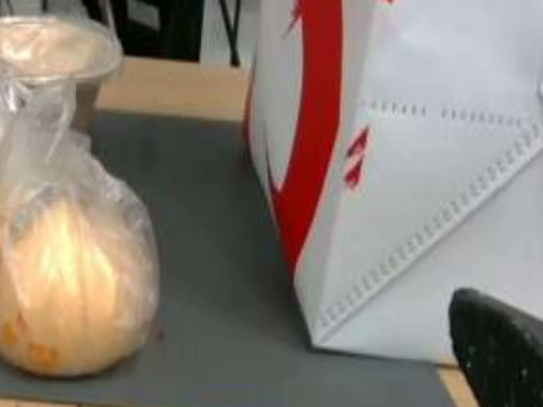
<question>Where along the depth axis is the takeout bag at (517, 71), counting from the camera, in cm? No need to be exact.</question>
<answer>Around 30 cm</answer>
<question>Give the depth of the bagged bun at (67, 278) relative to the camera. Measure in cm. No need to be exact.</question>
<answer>Around 26 cm</answer>
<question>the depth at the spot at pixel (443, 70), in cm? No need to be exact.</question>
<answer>Around 29 cm</answer>
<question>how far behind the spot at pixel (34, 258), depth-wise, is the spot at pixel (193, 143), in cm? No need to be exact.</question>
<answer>Around 32 cm</answer>
